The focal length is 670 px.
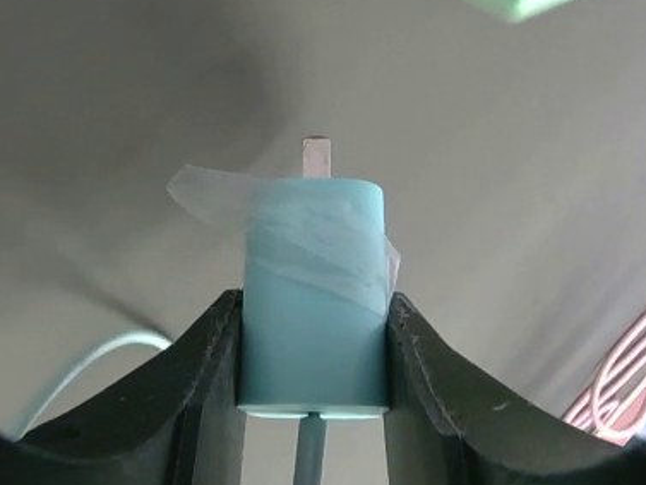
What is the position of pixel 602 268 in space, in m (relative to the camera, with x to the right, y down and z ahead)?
(0.172, 0.016, 0.416)

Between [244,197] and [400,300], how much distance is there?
38 millimetres

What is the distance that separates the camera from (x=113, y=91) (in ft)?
0.424

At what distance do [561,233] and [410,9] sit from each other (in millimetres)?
198

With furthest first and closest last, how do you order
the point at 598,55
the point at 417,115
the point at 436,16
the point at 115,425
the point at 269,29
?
the point at 598,55, the point at 417,115, the point at 436,16, the point at 269,29, the point at 115,425

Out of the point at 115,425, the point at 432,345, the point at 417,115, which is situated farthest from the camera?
the point at 417,115

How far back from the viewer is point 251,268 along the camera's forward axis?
0.438 feet

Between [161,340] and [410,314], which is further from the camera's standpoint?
[161,340]

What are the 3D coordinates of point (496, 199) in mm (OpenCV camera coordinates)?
(68, -17, 266)

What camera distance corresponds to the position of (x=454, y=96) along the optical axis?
0.206 meters

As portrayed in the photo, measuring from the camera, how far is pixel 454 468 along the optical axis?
0.069m

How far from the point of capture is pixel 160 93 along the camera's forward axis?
13.7 centimetres

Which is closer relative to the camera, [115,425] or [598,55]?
[115,425]

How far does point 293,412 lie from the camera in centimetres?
13.3

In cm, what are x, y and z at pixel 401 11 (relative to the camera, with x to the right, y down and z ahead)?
(2.0, -5.9, 16.8)

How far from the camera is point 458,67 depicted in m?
0.198

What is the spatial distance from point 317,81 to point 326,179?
0.040m

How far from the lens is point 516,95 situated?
0.751 ft

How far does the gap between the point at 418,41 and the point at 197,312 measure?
0.096m

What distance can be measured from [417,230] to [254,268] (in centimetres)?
11.7

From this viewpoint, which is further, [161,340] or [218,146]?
[161,340]

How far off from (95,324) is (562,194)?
8.78 inches

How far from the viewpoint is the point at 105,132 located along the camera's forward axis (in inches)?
5.26
